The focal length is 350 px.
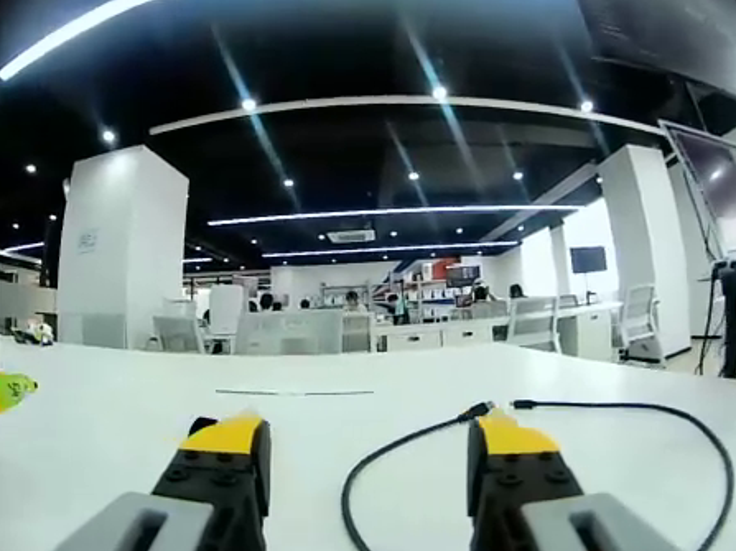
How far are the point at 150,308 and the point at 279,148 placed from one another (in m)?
2.248

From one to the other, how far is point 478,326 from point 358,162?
8.590ft

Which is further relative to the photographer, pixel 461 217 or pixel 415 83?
pixel 461 217

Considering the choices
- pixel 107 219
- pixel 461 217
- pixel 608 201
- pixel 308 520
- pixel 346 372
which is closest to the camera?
pixel 308 520

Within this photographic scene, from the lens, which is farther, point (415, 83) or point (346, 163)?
point (346, 163)

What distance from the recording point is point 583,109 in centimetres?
262.8

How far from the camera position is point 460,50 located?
92.33 inches

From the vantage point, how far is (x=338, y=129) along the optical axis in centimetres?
345.0

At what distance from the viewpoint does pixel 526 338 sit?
251.0 cm

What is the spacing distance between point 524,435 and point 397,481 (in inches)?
7.73

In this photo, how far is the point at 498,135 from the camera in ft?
11.830

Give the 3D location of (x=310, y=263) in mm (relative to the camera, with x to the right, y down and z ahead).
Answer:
(-898, -175, 5367)

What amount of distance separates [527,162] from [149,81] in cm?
459.1

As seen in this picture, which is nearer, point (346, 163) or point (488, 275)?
point (346, 163)

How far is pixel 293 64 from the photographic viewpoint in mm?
2459

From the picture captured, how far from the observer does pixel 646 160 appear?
3.081 m

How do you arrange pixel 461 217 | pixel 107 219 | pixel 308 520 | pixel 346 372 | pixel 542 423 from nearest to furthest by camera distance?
pixel 308 520, pixel 542 423, pixel 346 372, pixel 107 219, pixel 461 217

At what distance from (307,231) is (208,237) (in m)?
1.648

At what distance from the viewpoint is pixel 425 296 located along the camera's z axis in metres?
5.325

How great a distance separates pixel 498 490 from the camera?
0.067m

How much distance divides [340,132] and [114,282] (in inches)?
107.42

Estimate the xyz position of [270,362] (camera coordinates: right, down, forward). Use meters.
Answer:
(-0.296, 0.270, 1.014)

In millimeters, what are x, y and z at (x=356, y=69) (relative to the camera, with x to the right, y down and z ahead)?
(-96, -1764, 2605)
